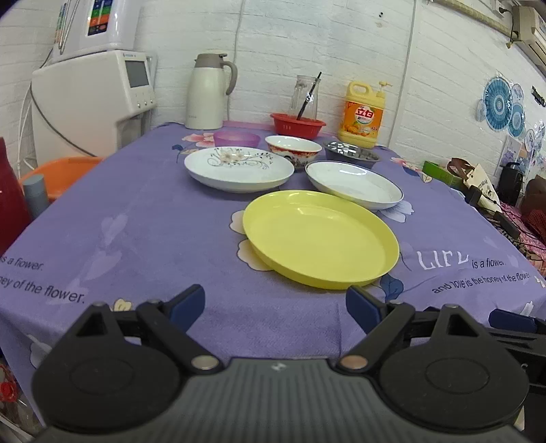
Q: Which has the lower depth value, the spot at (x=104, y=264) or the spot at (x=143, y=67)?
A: The spot at (x=104, y=264).
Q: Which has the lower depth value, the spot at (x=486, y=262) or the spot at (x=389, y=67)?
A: The spot at (x=486, y=262).
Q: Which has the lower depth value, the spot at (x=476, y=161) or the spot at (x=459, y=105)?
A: The spot at (x=459, y=105).
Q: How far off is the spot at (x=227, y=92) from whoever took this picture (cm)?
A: About 71.4 centimetres.
